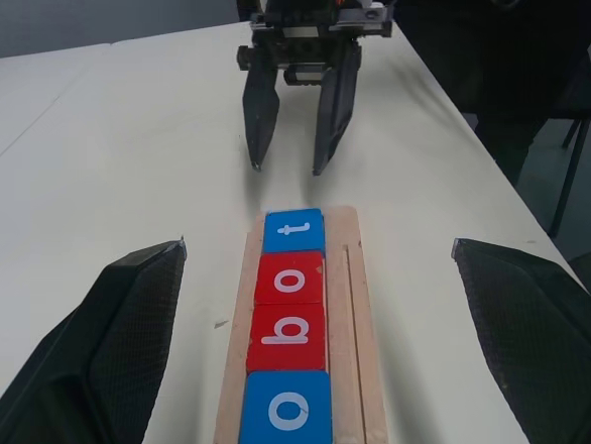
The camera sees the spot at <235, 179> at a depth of 0.26 meters.
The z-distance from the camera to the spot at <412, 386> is 0.15 meters.
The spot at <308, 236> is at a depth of 0.18 meters.
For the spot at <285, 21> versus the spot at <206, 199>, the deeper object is the spot at <206, 199>.
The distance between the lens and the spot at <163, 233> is 0.23 meters.
